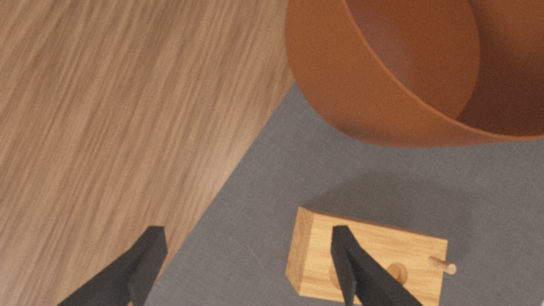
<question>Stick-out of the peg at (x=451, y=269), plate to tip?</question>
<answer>0.020 m</answer>
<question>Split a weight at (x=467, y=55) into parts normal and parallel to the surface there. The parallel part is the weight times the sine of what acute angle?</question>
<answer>0 deg</answer>
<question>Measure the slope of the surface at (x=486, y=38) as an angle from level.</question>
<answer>83 deg</answer>
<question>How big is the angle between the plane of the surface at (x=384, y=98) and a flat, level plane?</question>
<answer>90 deg</answer>
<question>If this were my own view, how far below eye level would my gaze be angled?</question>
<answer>79 deg</answer>
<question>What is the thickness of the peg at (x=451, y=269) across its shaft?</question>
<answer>0.007 m</answer>
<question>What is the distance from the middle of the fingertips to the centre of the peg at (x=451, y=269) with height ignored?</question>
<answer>0.150 m</answer>
